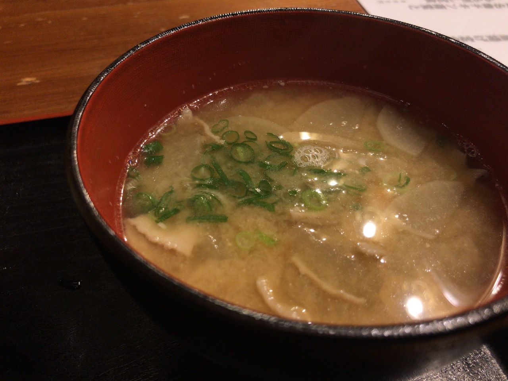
which one closer to camera, the chopped green onion @ x=208, y=218 or the thin sliced vegetable @ x=400, y=131? Reply in plain English.
Answer: The chopped green onion sits closer.
which one closer to camera, the surface at x=18, y=100 or the surface at x=339, y=291? Reply in plain English.
Answer: The surface at x=339, y=291 sits closer.
which one closer to camera, the surface at x=332, y=268 or the surface at x=230, y=163? Reply in plain English.
Answer: The surface at x=332, y=268 sits closer.
What is the depth value of the sliced daikon radish @ x=426, y=207? Reply in plain English.
Answer: 12.8 cm.
